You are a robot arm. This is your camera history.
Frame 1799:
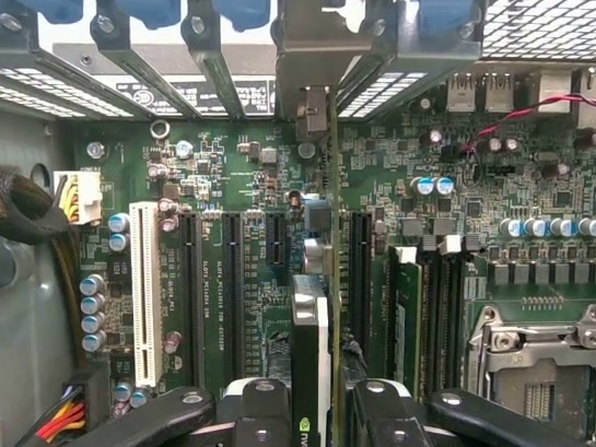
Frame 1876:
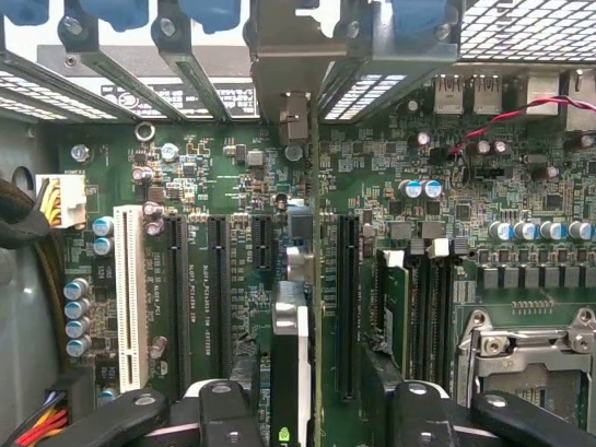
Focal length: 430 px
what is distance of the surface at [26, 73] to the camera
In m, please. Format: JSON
{"result_m": 0.110}
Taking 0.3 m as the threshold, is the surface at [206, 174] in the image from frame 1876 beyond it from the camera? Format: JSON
{"result": false}
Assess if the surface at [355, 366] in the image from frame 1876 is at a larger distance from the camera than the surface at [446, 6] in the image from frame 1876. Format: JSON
{"result": true}
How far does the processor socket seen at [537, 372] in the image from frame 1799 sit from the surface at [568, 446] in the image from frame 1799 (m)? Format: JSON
{"result_m": 0.160}
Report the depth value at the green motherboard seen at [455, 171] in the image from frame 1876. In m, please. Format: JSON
{"result_m": 0.210}
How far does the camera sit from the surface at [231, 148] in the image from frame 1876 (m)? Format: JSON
{"result_m": 0.203}
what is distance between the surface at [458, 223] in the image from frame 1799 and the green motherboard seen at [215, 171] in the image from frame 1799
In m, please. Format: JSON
{"result_m": 0.122}
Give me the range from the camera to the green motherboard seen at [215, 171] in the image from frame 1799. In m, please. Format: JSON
{"result_m": 0.206}
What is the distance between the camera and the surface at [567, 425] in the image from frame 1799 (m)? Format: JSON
{"result_m": 0.226}
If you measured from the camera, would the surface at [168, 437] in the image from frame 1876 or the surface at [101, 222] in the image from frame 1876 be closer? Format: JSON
{"result": "surface at [168, 437] in the image from frame 1876"}
